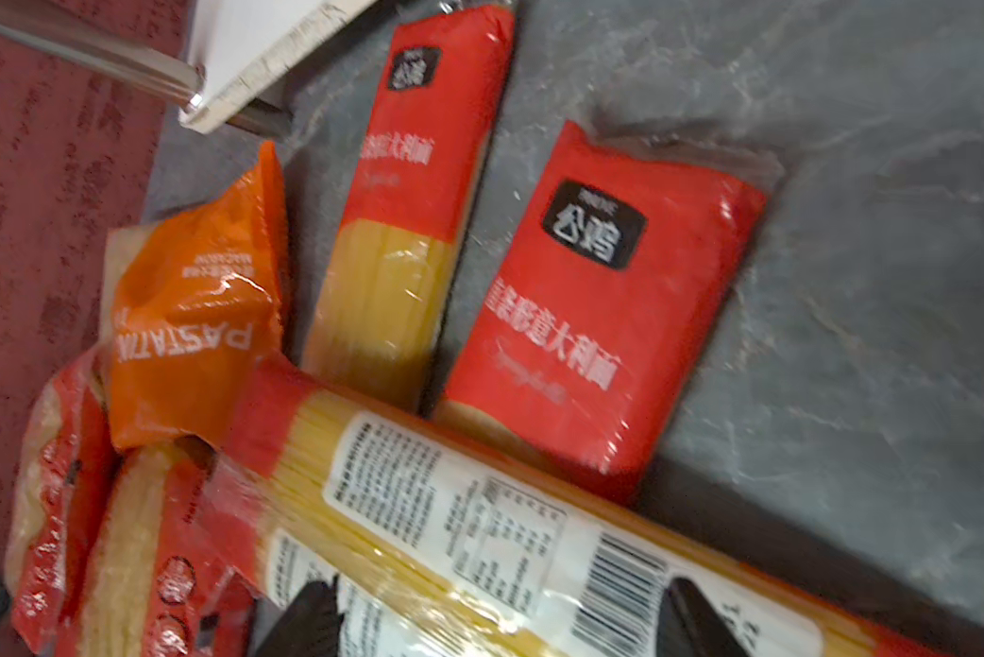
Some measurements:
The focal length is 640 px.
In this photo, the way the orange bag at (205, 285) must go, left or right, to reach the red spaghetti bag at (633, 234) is right.
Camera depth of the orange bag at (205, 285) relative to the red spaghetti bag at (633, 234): farther.
